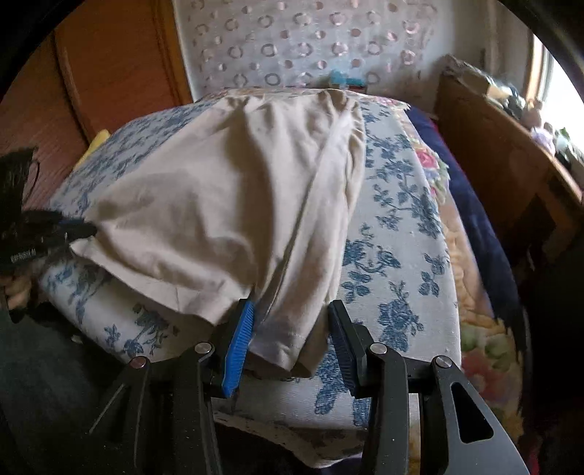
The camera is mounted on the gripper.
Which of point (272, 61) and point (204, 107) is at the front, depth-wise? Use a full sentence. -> Of point (272, 61) and point (204, 107), the camera is closer to point (204, 107).
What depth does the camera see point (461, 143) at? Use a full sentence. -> The camera depth at point (461, 143) is 1.15 m.
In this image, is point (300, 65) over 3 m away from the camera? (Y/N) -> N
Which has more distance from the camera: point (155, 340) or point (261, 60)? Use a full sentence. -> Of the pair point (261, 60) and point (155, 340), the one farther out is point (261, 60).
